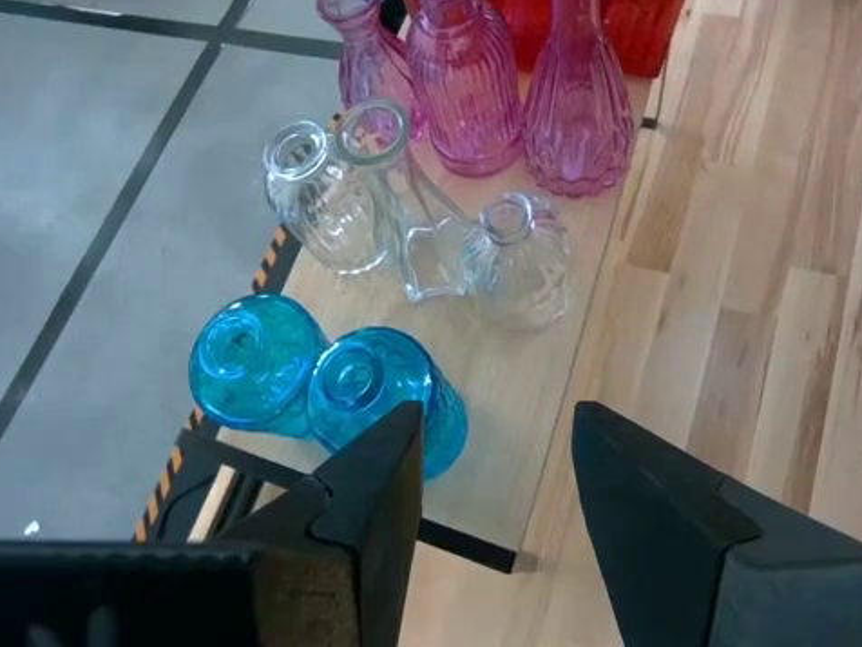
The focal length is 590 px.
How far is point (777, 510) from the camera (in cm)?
6.7
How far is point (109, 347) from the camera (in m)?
1.62
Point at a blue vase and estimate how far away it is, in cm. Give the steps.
Pixel: (261, 341)
Endpoints: (244, 428), (269, 296)
Size in the image = sqrt((269 - 244)^2 + (428 - 296)^2) = 134 px
Actual size: about 6.5 cm
Depth = focal length * actual size / size in the image = 590 * 6.5 / 134 = 28.6 cm
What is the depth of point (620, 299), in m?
0.49
